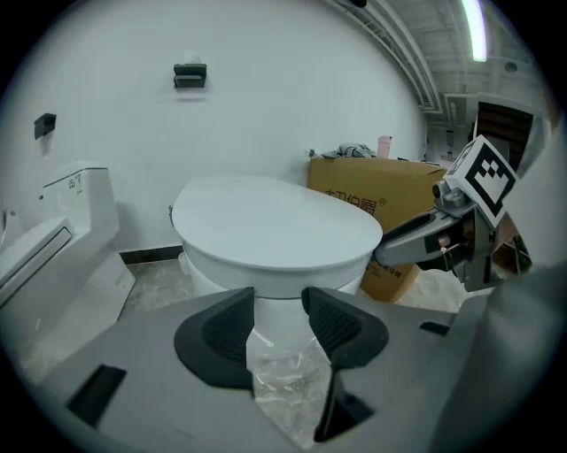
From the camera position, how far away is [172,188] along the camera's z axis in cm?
61.1

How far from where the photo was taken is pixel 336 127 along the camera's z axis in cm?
91.2

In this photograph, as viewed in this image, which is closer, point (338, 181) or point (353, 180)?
point (353, 180)

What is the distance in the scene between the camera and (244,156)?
730mm

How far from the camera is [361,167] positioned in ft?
1.852

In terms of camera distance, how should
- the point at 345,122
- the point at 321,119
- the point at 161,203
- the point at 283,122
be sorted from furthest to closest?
the point at 345,122, the point at 321,119, the point at 283,122, the point at 161,203

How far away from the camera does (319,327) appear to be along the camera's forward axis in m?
0.076

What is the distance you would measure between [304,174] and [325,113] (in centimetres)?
52.7

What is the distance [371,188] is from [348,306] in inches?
25.45

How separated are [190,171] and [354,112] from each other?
1417mm

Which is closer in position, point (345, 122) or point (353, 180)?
point (353, 180)

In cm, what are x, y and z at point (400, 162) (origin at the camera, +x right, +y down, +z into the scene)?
(47.0, -24.6, 40.0)

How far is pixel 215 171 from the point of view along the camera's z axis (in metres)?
0.690

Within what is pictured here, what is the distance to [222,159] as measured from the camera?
2.244ft

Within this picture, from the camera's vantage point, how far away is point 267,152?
777 mm

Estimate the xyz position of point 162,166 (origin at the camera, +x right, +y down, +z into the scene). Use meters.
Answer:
(-0.650, -0.312, 0.546)

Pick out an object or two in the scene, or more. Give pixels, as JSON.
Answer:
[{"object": "crinkled plastic film", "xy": [284, 389]}]

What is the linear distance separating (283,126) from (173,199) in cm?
81.0
